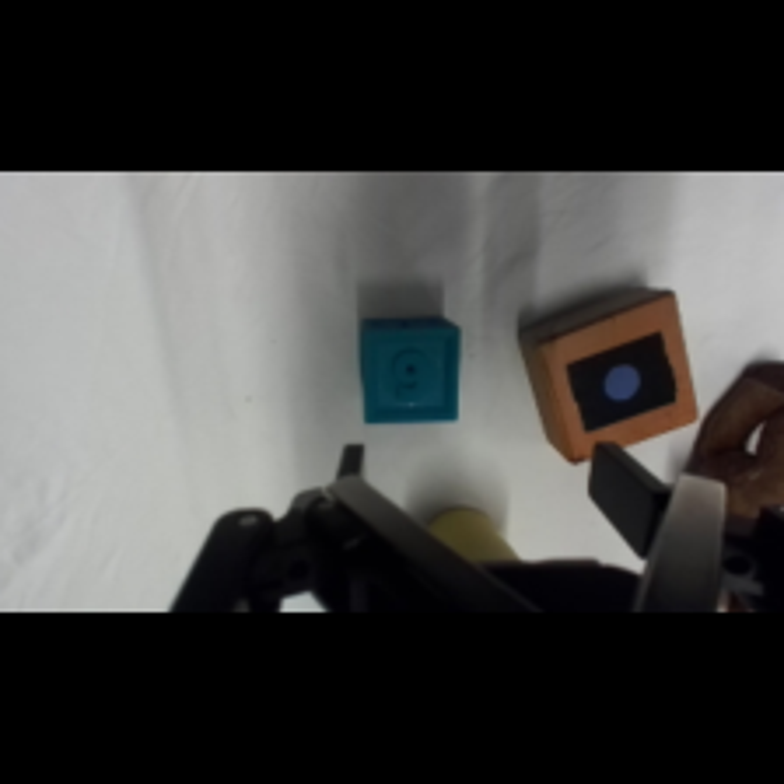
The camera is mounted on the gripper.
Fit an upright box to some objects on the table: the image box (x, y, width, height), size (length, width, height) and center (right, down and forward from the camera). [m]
- orange wooden block: [522, 290, 174, 172], [0.092, 0.091, 0.038], [0.138, -0.012, 0.279] m

